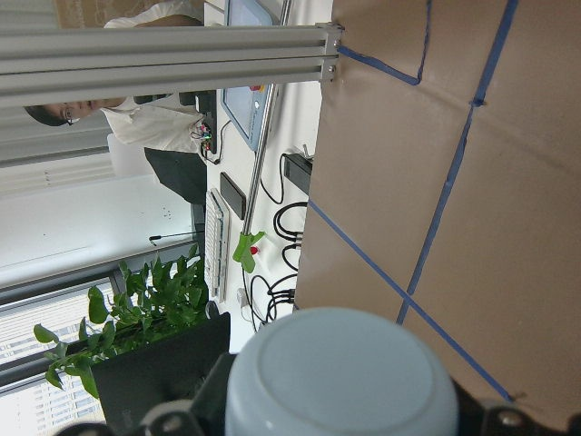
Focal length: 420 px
The segment joining the surface at column 399, row 228 and the surface at column 309, row 400 has a length of 0.434 m.
The segment joining the surface at column 488, row 419 and the surface at column 335, row 117 has a length of 0.504 m.
The segment joining the surface at column 300, row 52 and the surface at column 334, row 118 has a length of 0.109 m.
Along the camera's viewing axis, the surface at column 488, row 419 is 0.105 m out.
In camera coordinates, the surface at column 399, row 228 has a depth of 0.514 m.
